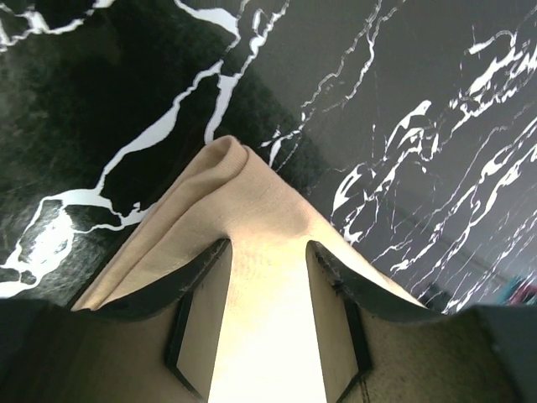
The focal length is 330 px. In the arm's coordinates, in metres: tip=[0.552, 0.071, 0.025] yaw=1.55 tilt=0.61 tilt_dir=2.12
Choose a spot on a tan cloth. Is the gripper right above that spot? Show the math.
Tan cloth: at (228, 195)
Spot straight below the gripper: (258, 238)
Offset right in the picture ≈ -0.015 m
Offset up in the picture ≈ 0.028 m
Picture right, in the arm's axes = (cos(yaw), sin(yaw)) = (cos(1.55), sin(1.55)) = (0.021, 1.000)
Picture up, in the arm's axes = (-sin(yaw), cos(yaw)) = (-1.000, 0.021)
Move = offset right × picture right + offset up × picture up = -0.015 × (0.021, 1.000) + 0.028 × (-1.000, 0.021) = (-0.028, -0.014) m
New position = tip + move = (0.552, 0.071) + (-0.028, -0.014) = (0.524, 0.057) m
Distance to move = √((-0.028)² + (-0.014)²) = 0.031 m
Lined up (within 0.02 m)? 0.031 ≥ 0.02, so no
